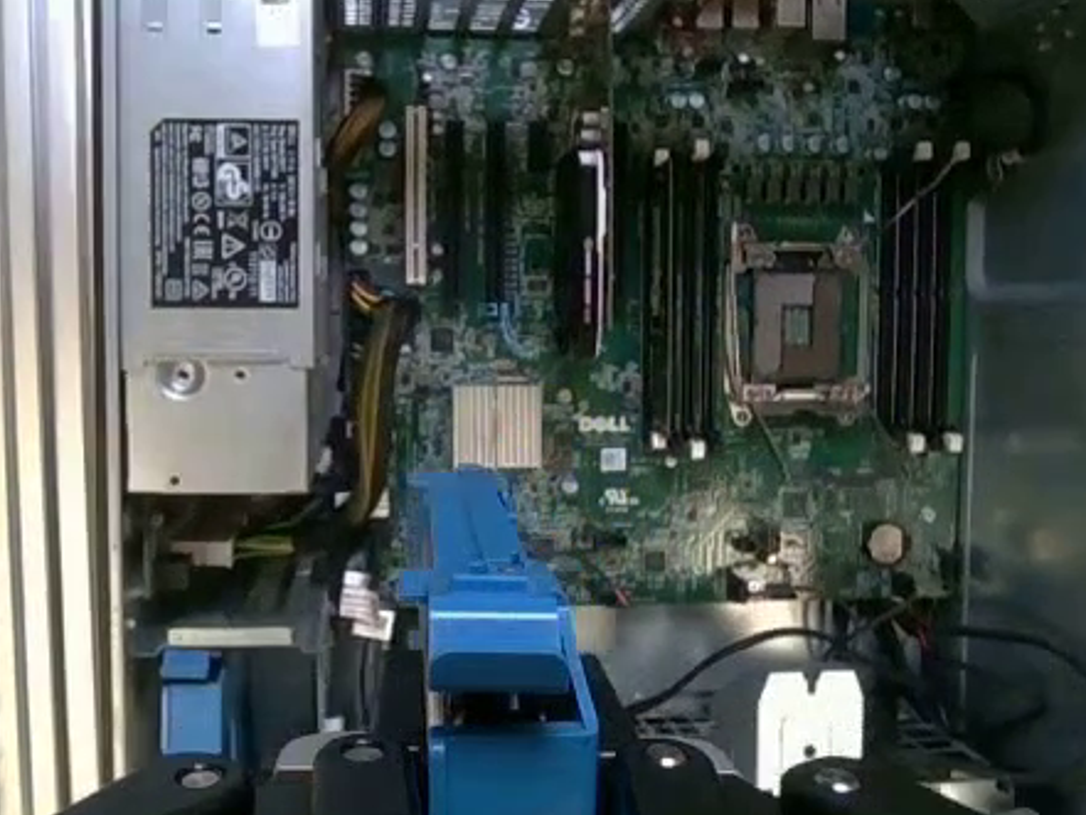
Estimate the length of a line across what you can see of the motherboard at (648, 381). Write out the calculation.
Actual size ~ 29.0 cm
Endpoints: (648, 33), (648, 602)
Size in pixels = 602 - 33 = 569 px
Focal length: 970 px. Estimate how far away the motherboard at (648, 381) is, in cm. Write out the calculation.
Distance = focal length * actual size / size in pixels = 970 * 29.0 / 569 = 49.4 cm
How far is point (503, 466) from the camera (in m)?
0.485
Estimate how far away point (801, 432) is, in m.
0.503
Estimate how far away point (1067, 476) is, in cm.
43.2
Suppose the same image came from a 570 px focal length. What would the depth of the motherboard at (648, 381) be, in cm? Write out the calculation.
Distance = focal length * actual size / size in pixels = 570 * 29.0 / 569 = 29.1 cm
